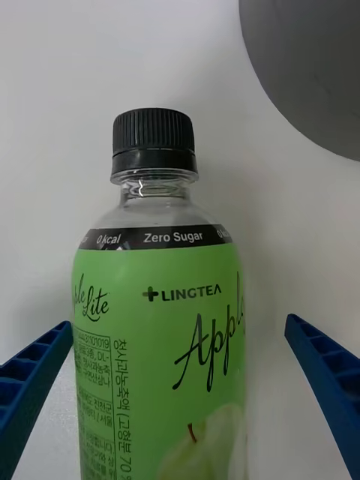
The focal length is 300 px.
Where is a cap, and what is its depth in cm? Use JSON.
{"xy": [142, 137], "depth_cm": 9.8}
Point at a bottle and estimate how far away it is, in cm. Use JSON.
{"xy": [159, 331], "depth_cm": 8.3}
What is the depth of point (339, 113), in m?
0.124
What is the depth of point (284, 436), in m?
0.154
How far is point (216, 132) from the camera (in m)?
0.147
